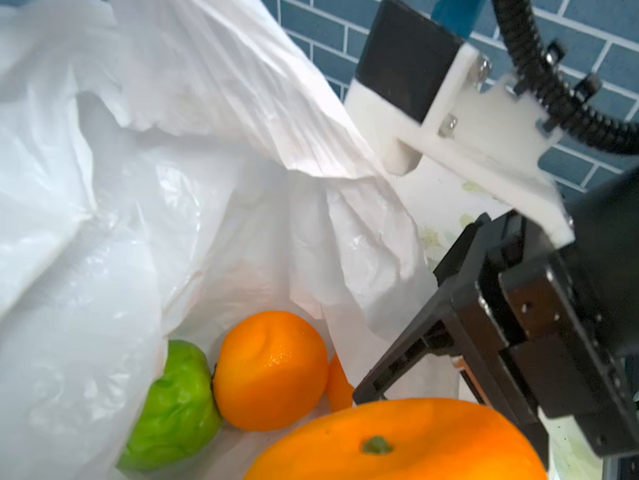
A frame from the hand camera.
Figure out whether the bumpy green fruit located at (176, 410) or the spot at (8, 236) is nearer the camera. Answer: the spot at (8, 236)
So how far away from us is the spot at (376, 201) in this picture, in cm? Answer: about 13.4 cm
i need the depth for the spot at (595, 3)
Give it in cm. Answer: about 39.1 cm
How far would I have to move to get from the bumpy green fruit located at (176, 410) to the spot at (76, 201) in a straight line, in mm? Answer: about 147 mm
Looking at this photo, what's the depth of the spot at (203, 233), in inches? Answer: about 5.4 in
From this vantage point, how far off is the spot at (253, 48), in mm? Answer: about 110 mm
